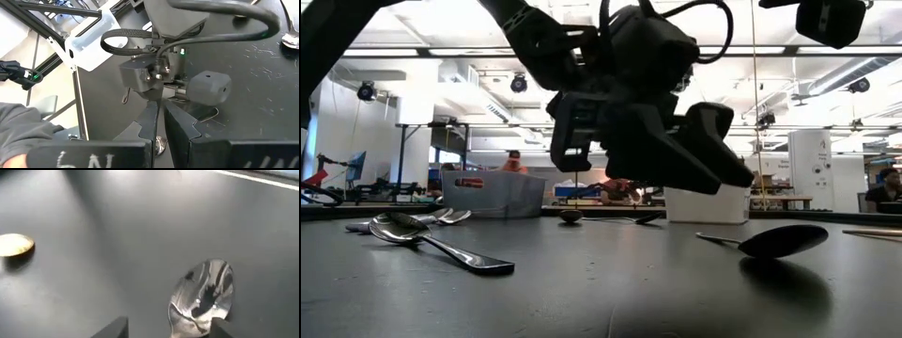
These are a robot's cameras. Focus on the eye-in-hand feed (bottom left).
- Before approaching the gold spoon @ (x=7, y=245), how far must I move horizontally and vertically to be lined up? Report lengths in millimetres. No need to be exact. Don't use digits.
- left one hundred thirty-eight millimetres, then up fifteen millimetres
- After going 200 millimetres forward, am I still short of the gold spoon @ (x=7, y=245)? (yes/no)
- no
